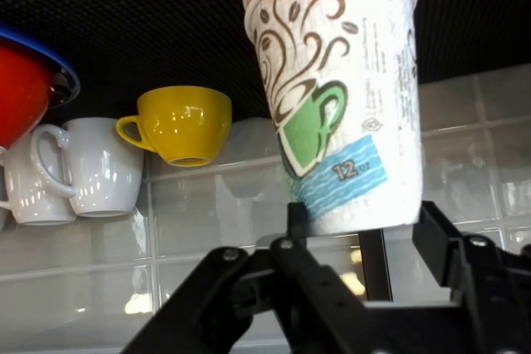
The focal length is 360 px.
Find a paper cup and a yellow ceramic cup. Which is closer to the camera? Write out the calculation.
Paper cup: pixel (336, 45), depth ~ 14.1 cm
Yellow ceramic cup: pixel (183, 121), depth ~ 33.5 cm
Compare the depths: 14.1 < 33.5
Closer to the camera: paper cup
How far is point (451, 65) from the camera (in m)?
0.350
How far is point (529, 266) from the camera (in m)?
0.116
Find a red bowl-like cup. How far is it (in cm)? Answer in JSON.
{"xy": [14, 72], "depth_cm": 21.6}
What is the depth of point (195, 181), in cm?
44.4
